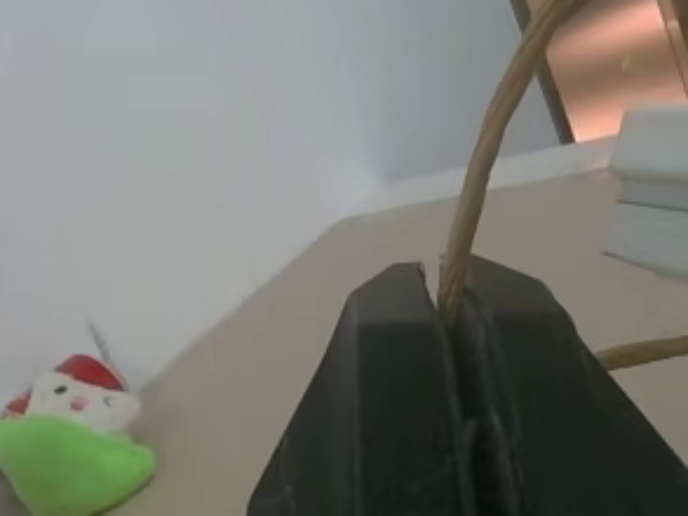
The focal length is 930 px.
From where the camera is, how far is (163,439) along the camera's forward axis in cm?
61.7

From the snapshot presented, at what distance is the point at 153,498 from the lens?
54.4cm

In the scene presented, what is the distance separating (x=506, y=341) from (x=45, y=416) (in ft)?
1.713

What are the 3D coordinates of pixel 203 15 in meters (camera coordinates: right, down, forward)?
(-0.126, -0.220, 0.833)

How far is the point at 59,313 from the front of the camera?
68.1cm

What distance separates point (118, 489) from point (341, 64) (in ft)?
1.781

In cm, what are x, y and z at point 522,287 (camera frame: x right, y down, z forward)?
(1.6, 0.3, 8.4)

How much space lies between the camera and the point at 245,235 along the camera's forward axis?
83.1 cm

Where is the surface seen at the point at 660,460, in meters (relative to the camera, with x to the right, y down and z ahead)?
(0.022, 0.014, 0.066)

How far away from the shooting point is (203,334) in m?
0.784

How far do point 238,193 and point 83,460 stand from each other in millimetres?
347

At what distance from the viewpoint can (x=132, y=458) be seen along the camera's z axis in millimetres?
553

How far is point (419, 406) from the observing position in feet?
0.223

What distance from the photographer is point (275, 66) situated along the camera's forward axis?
2.899ft

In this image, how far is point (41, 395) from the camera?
571 mm
